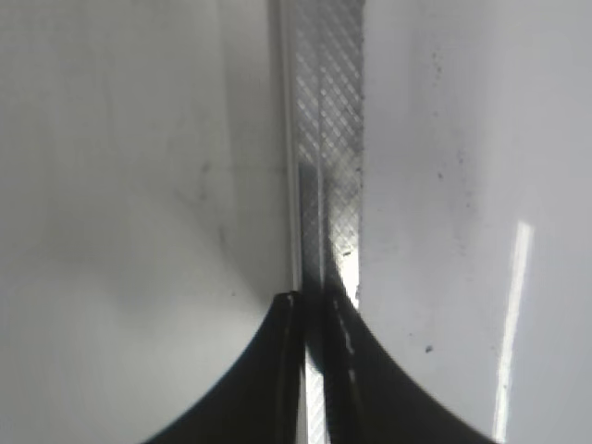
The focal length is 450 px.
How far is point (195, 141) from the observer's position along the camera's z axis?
0.347 feet

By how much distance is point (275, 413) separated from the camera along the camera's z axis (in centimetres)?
6.9

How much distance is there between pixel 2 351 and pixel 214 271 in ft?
0.19

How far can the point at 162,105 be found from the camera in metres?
0.10

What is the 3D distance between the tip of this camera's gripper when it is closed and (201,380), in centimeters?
3.2

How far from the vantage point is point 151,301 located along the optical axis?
4.72 inches

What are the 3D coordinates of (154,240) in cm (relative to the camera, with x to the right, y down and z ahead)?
(-3.6, 0.9, 11.4)

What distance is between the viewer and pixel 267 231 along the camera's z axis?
0.12 metres

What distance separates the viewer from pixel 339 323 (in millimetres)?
98

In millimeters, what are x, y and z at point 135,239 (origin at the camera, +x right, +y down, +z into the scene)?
(-40, 8, 114)

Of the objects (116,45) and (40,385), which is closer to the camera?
(116,45)

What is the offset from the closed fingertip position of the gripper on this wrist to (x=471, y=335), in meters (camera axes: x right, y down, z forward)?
(0.047, 0.001, 0.009)

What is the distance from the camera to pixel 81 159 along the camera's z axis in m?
0.10

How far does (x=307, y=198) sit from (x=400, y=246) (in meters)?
0.03

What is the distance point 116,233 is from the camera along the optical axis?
0.11m

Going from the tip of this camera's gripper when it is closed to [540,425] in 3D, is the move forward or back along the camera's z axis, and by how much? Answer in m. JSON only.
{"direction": "forward", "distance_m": 0.038}

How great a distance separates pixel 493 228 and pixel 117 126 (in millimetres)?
95

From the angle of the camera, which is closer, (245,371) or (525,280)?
(245,371)

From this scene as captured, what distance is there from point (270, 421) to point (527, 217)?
3.59 inches

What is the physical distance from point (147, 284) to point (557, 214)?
0.11 metres

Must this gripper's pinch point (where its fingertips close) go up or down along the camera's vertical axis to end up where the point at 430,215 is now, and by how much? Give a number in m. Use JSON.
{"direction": "up", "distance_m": 0.033}

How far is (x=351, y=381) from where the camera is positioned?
0.08 meters

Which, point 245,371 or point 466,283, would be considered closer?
point 245,371

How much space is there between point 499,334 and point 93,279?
11.2 centimetres

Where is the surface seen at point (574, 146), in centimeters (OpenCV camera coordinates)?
(7.6, -1.7, 12.6)
